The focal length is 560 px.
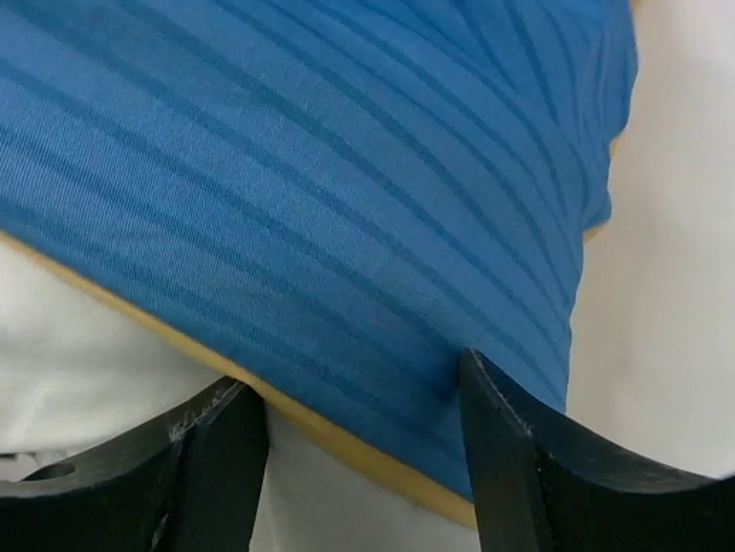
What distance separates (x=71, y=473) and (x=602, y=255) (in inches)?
14.09

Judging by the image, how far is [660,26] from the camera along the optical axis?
41.0cm

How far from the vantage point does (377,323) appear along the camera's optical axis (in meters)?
0.13

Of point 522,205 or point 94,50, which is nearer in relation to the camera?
point 94,50

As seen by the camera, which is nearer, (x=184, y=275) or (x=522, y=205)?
(x=184, y=275)

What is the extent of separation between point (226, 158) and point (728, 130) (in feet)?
1.21

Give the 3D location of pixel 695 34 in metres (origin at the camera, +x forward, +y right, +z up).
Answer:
(0.397, 0.236, 0.173)

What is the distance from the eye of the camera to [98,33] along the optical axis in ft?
0.39

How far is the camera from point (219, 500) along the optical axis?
0.10 m

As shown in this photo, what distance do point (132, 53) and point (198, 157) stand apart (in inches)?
1.02

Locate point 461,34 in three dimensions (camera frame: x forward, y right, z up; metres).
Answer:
(0.170, 0.028, 0.073)

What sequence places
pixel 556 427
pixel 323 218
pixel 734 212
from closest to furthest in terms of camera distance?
pixel 556 427, pixel 323 218, pixel 734 212

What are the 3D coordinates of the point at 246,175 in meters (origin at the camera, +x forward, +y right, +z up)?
(0.123, -0.026, 0.022)

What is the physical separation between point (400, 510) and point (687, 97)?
0.37 m

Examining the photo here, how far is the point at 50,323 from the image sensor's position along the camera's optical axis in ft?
0.39

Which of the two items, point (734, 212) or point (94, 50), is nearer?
point (94, 50)

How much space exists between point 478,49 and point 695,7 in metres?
0.34

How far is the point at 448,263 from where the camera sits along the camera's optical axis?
14.6 centimetres

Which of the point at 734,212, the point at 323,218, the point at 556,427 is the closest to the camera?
the point at 556,427

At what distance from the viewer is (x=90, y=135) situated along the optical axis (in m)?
0.11

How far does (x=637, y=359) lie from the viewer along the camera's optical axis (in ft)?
1.11

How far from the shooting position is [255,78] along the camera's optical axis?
0.425ft
